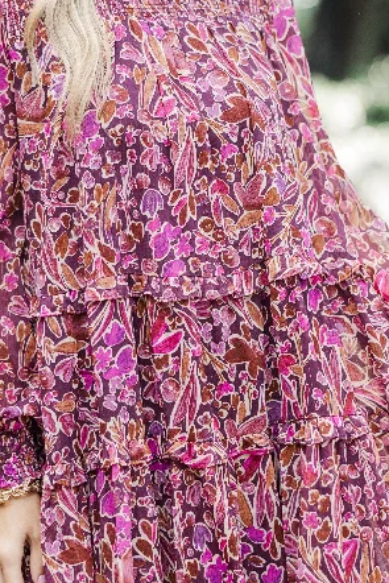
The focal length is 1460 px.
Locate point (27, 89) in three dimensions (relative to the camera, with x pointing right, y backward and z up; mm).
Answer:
(-244, -2116, 295)

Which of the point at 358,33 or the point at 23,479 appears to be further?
the point at 358,33

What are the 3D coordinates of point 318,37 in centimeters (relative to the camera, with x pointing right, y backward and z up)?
(150, -1757, 308)

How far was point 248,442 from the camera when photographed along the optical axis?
218 centimetres

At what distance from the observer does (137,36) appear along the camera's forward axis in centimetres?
219

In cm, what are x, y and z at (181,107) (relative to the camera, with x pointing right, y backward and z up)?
(-2, -214, 27)

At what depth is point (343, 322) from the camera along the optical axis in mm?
2294

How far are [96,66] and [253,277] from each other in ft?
1.30

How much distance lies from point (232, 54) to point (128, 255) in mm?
372

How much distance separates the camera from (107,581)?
2078 mm

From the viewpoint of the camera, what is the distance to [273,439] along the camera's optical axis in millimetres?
2203

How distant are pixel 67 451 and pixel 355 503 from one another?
444mm

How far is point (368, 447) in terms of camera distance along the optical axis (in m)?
2.24

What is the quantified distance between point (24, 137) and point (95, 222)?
16 centimetres

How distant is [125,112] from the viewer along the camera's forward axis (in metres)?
2.12

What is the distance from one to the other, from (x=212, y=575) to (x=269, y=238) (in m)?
0.51

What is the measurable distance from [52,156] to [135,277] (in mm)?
213

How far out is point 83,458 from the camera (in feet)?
6.90

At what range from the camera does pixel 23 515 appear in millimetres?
2099

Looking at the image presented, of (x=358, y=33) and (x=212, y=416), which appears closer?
(x=212, y=416)
